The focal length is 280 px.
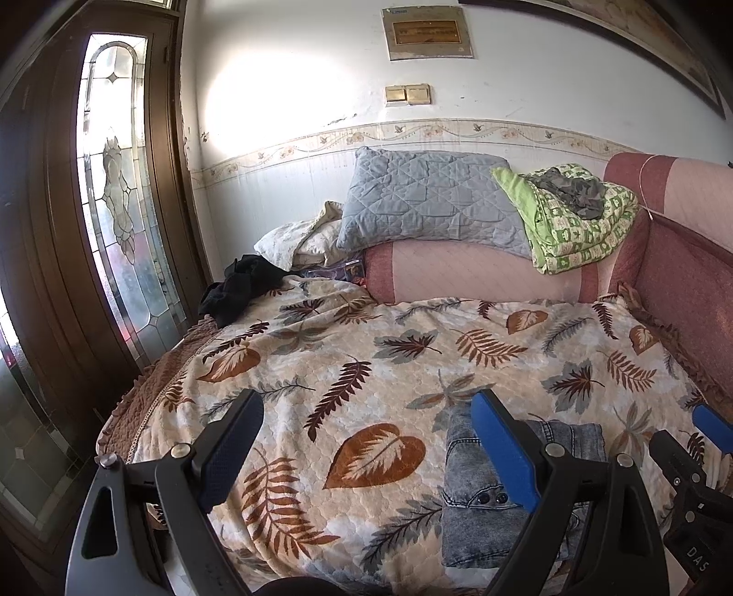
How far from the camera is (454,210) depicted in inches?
29.44

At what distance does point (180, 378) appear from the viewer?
55.0 cm

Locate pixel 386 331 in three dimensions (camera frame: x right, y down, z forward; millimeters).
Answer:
(53, 41, 706)

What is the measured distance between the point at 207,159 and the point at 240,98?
0.356 metres

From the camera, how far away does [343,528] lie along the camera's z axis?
283 millimetres

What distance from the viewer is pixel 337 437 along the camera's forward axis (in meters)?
0.420

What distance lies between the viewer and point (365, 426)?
17.35 inches

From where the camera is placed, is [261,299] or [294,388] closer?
[294,388]

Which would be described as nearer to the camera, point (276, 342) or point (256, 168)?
point (276, 342)

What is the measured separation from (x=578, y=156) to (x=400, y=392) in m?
1.144

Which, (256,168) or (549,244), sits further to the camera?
(256,168)

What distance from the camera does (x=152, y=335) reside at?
0.954 metres

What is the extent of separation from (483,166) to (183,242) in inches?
51.46

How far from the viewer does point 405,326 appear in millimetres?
723

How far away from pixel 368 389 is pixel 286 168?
0.999 metres

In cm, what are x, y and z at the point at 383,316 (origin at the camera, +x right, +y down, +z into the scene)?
(5.0, 0.2, 78.3)

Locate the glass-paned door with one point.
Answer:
(114, 193)

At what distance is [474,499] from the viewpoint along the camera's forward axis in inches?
10.18
